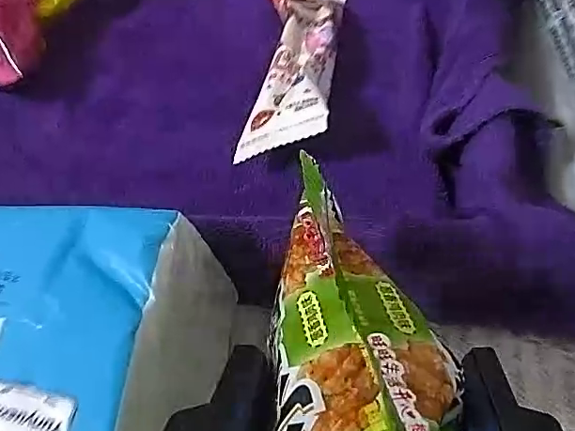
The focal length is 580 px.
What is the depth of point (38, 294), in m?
0.126
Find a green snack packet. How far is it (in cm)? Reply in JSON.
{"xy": [369, 388], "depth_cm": 9.3}
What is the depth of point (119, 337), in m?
0.120
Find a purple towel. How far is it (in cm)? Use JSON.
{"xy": [140, 95], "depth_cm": 25.8}
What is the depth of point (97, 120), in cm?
25.0
